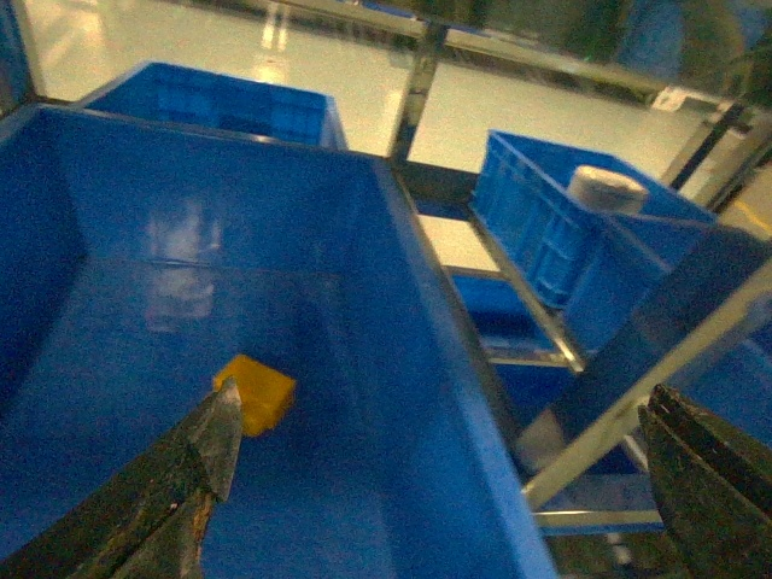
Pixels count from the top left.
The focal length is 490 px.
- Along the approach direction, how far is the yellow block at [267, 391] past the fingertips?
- Close to 257 millimeters.
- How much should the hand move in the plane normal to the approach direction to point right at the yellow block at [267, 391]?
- It's 122 millimeters left and 222 millimeters down.
